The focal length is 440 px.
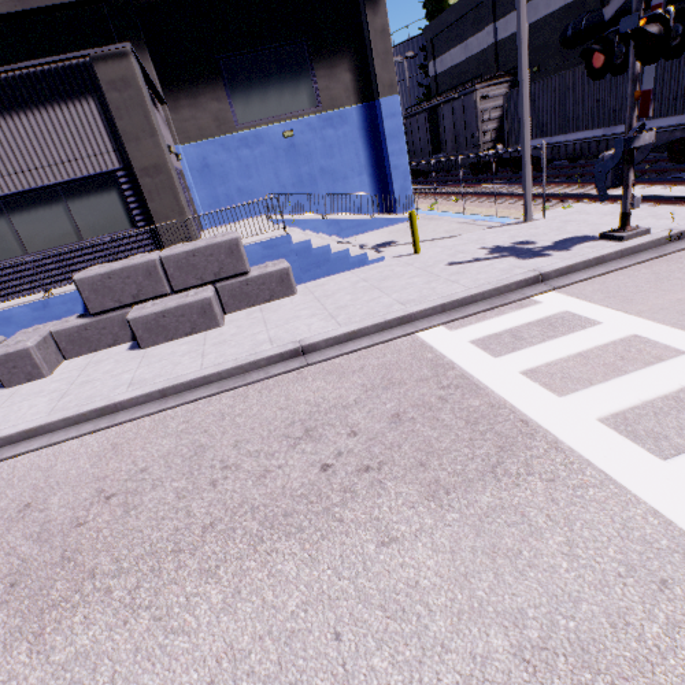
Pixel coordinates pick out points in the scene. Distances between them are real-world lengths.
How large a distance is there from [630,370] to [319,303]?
658 cm

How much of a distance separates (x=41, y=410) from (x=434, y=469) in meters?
7.36

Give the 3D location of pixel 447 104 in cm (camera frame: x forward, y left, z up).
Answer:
(2846, -649, 1455)

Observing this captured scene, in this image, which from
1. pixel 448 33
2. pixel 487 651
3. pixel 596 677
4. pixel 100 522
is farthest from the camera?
pixel 448 33

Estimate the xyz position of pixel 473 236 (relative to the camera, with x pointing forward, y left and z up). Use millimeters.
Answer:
(13445, -3921, 3119)

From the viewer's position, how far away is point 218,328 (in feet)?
34.2

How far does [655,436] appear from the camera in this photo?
431 centimetres

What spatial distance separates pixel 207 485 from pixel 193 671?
2288 mm

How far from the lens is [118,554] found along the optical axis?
4395 mm

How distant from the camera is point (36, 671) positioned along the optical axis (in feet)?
10.9

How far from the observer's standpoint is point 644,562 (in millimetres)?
3113

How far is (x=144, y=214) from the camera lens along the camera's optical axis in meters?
12.7

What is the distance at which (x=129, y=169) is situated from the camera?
12312 millimetres

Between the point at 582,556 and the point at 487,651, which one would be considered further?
the point at 582,556

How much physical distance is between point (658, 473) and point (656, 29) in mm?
7978

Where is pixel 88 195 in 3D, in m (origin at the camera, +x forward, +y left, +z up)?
(12.36, 6.94, 3.96)

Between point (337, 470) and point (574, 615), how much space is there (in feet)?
8.70

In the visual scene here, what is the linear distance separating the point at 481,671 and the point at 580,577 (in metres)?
1.05

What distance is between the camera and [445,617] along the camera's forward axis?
3.04m

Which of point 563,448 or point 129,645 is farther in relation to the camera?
point 563,448

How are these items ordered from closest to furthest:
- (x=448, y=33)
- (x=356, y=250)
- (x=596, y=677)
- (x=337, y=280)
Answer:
1. (x=596, y=677)
2. (x=337, y=280)
3. (x=356, y=250)
4. (x=448, y=33)

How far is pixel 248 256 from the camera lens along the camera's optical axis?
39.7 ft

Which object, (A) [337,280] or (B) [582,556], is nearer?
(B) [582,556]
